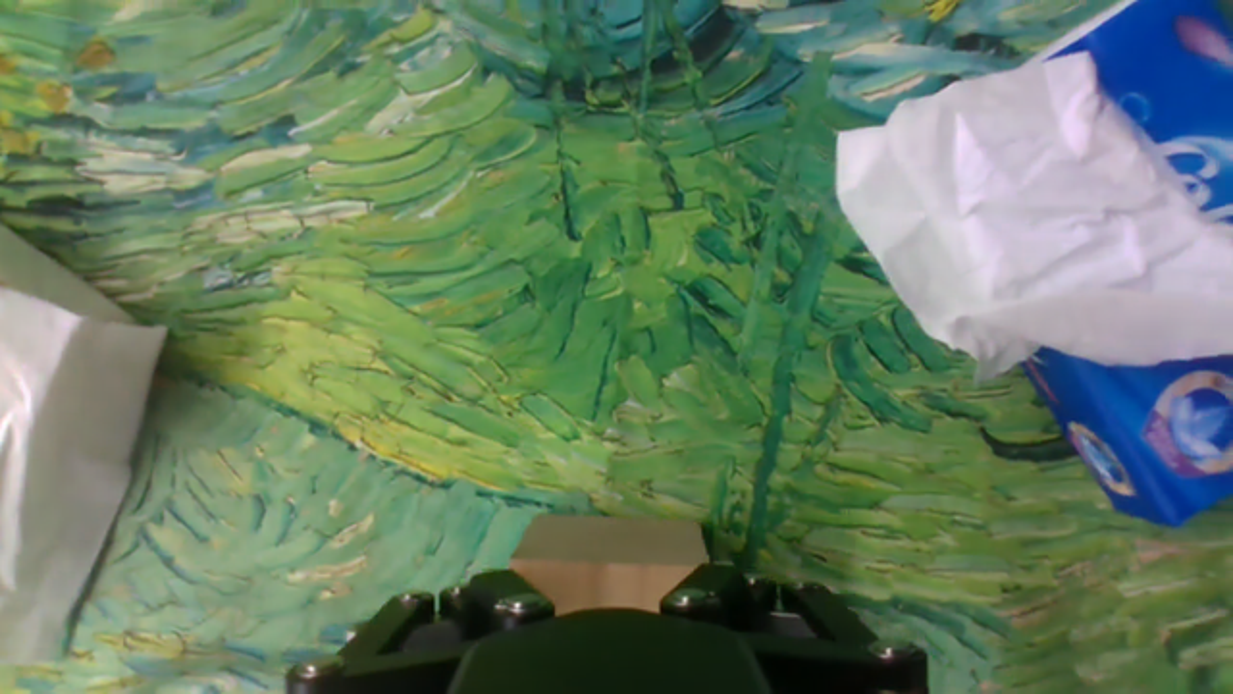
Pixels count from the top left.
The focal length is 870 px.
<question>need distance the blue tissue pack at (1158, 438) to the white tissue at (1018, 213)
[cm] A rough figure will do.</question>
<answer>8 centimeters</answer>
